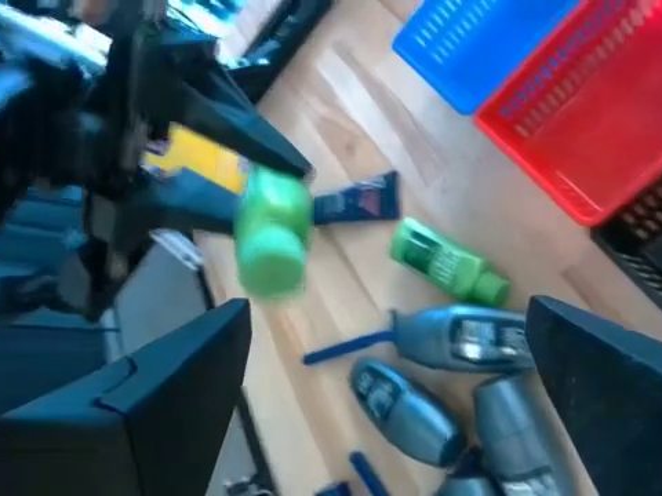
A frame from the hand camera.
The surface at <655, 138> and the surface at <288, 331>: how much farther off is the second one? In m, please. 0.186 m.
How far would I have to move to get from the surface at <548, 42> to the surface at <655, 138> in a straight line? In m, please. 0.091 m.
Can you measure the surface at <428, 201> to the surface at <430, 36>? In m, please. 0.138 m.
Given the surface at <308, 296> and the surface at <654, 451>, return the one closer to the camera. The surface at <654, 451>.
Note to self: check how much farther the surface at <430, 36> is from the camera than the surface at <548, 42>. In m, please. 0.096 m.
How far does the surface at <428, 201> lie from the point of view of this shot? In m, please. 0.376 m.
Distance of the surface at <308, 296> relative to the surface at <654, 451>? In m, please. 0.387 m.
